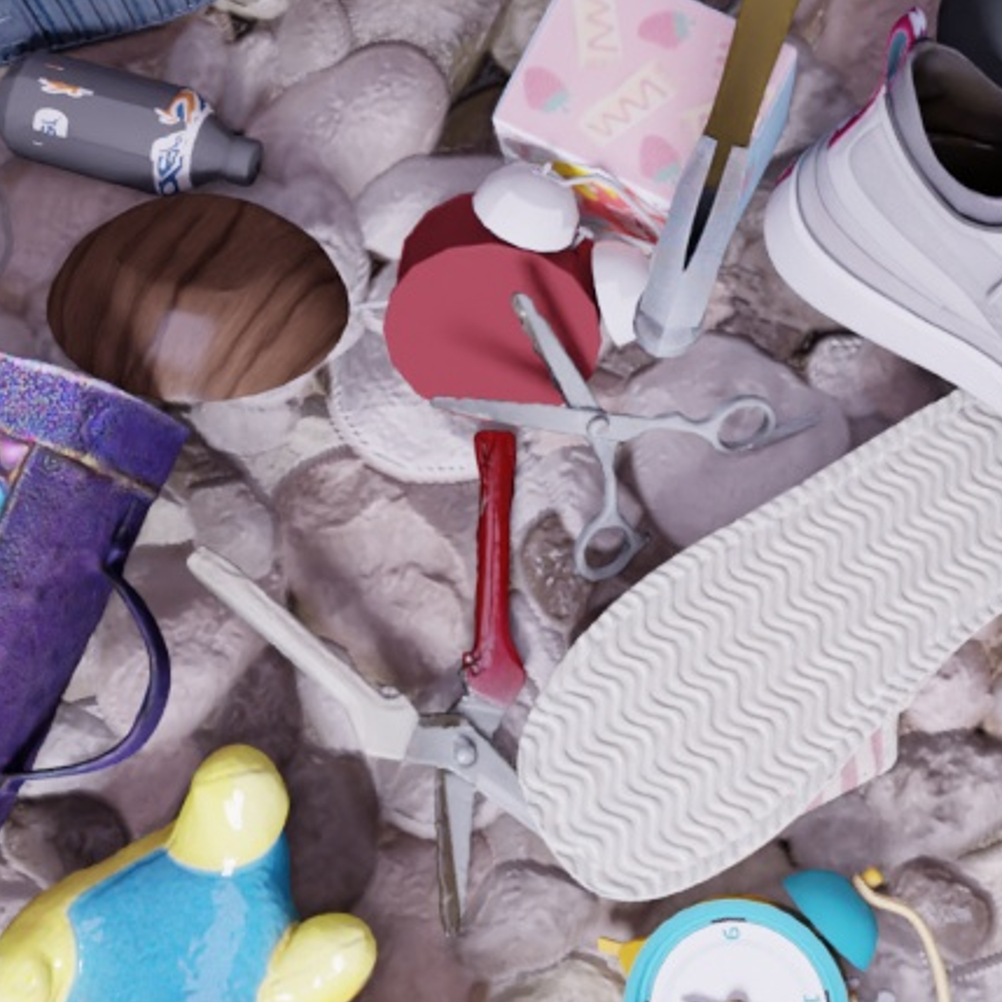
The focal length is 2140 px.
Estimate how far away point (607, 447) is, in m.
0.816
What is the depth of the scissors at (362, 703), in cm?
83.5
